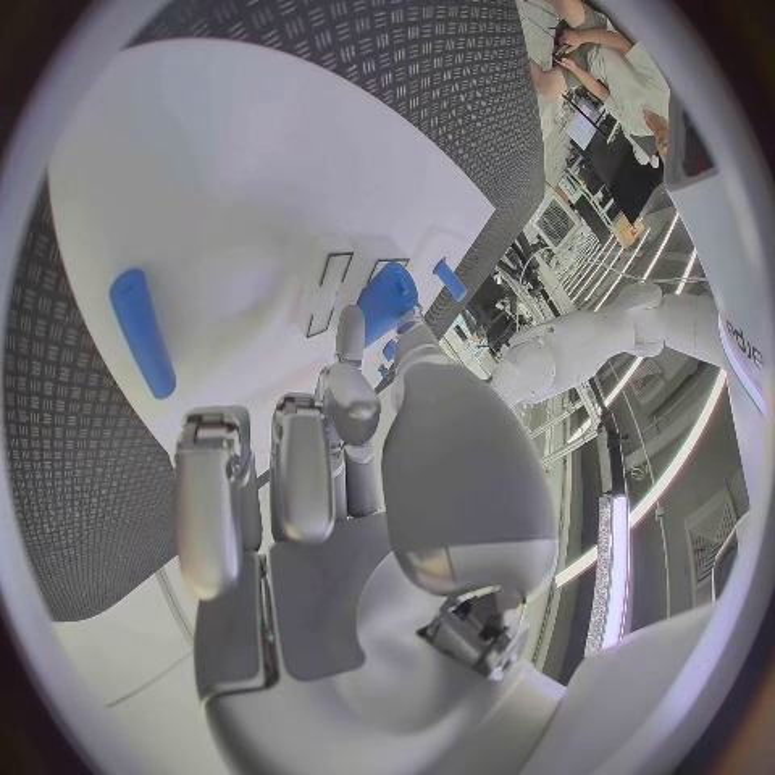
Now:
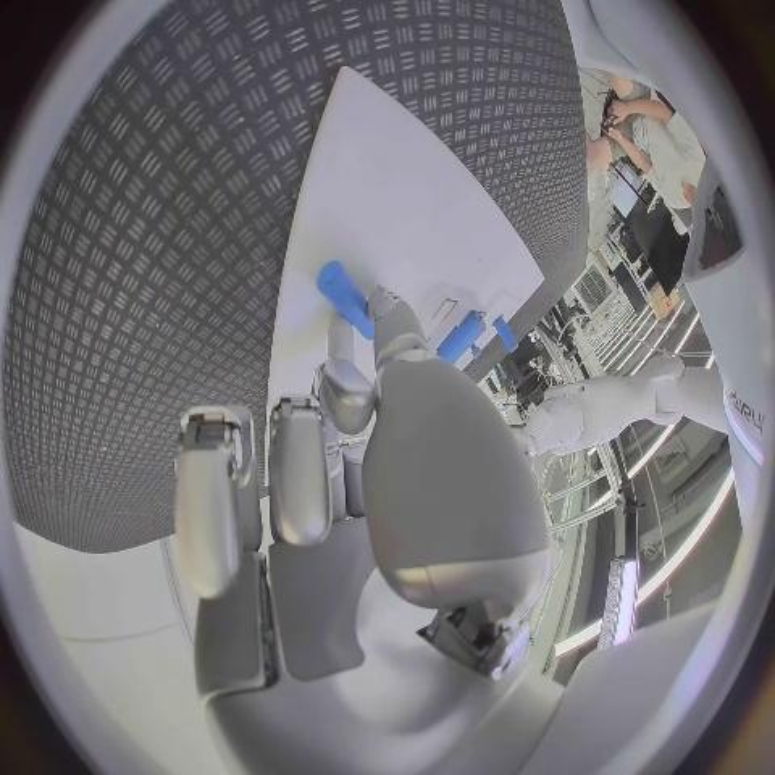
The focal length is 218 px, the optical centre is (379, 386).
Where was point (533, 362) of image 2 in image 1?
[500, 304]
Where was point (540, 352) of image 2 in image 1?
[505, 293]
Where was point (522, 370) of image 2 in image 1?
[489, 313]
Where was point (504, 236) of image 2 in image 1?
[421, 159]
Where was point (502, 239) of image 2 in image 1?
[420, 164]
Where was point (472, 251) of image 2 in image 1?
[370, 185]
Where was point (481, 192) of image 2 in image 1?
[360, 101]
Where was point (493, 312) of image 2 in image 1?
[433, 259]
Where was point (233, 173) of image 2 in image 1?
moved
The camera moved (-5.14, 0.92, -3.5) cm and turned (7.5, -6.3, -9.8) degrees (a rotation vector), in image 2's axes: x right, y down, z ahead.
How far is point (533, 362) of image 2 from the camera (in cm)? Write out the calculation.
Same point in image 1: (500, 304)
Lens distortion: too large to triangulate
Depth: about 143.6 cm
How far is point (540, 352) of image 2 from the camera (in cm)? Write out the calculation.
Same point in image 1: (505, 293)
Lens distortion: too large to triangulate
Depth: about 138.1 cm
